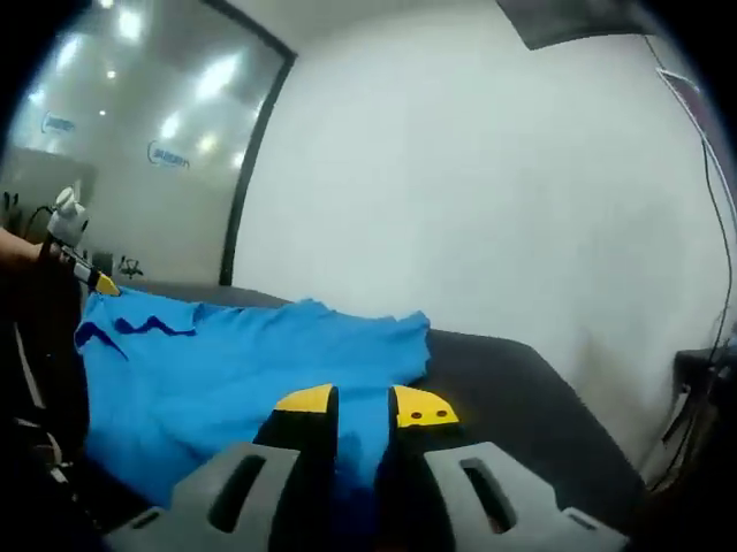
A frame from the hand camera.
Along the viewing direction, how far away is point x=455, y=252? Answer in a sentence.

From the viewpoint of this photo, point x=455, y=252 is 64.4 cm away.

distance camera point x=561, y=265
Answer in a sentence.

Point x=561, y=265 sits 50.2 cm from the camera.

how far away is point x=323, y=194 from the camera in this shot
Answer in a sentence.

Point x=323, y=194 lies at roughly 86.5 cm from the camera.

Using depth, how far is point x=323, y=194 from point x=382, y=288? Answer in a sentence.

The distance separating point x=323, y=194 and point x=382, y=288 is roughly 42.0 cm.

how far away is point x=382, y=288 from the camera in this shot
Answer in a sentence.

The range from the camera to point x=382, y=288 is 73.6 cm.

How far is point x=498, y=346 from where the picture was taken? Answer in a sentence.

Point x=498, y=346 has a depth from the camera of 47.3 cm.

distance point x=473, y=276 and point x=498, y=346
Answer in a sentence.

The distance of point x=473, y=276 from point x=498, y=346 is about 21.4 cm.

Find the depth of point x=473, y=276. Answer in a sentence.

The estimated depth of point x=473, y=276 from the camera is 61.9 cm.

